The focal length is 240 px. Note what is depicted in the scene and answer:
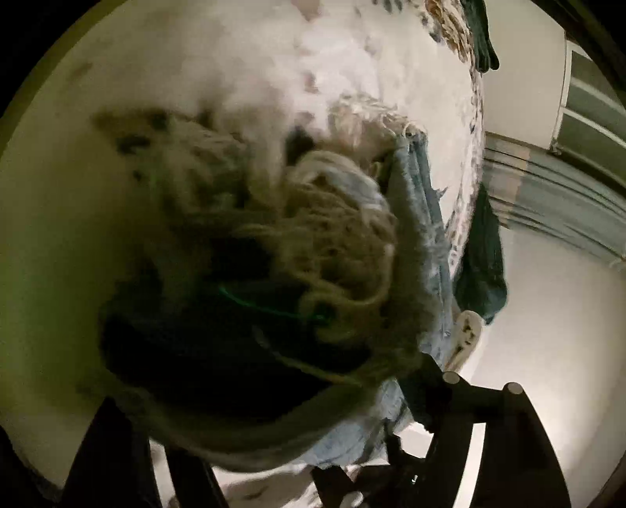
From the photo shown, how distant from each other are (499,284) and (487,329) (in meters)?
0.766

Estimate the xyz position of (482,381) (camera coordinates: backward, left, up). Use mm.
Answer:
(-1393, -1335, -932)

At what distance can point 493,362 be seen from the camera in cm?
139.2

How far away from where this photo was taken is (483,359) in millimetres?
1442

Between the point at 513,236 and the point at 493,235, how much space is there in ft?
2.944

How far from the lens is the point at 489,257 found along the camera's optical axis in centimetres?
96.8

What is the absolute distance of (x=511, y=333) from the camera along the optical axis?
53.85 inches

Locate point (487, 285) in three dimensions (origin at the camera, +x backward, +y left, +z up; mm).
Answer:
(-983, -870, -103)

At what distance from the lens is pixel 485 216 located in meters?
1.005

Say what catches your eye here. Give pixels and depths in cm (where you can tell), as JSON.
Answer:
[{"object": "dark green cloth", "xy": [483, 258], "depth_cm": 98.6}, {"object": "jeans", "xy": [423, 219]}]

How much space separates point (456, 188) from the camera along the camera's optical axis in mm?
533

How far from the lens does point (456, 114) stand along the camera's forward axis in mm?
362

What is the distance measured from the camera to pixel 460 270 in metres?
1.043
